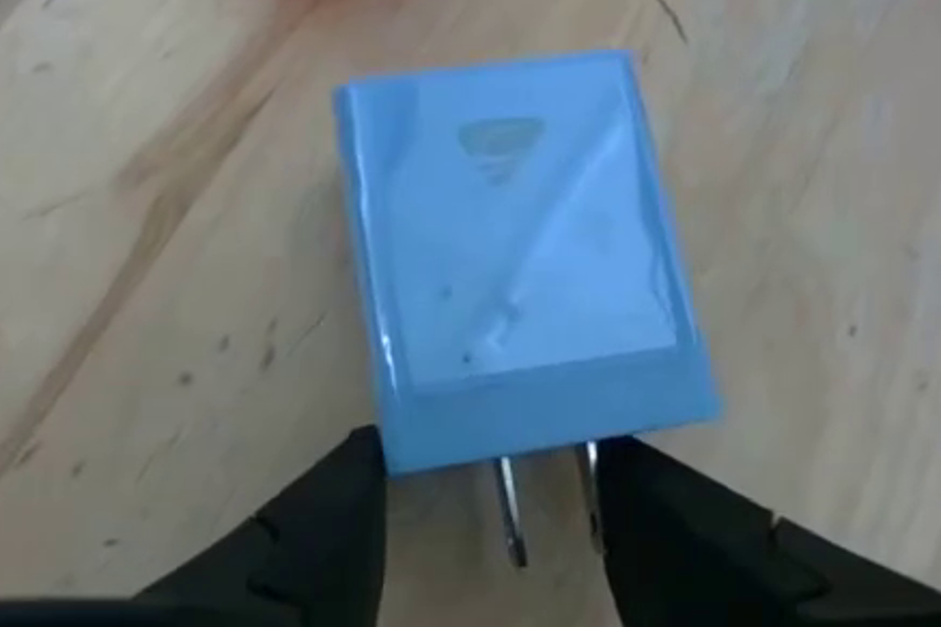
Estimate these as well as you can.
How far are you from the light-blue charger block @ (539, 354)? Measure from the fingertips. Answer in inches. 1.1 in.
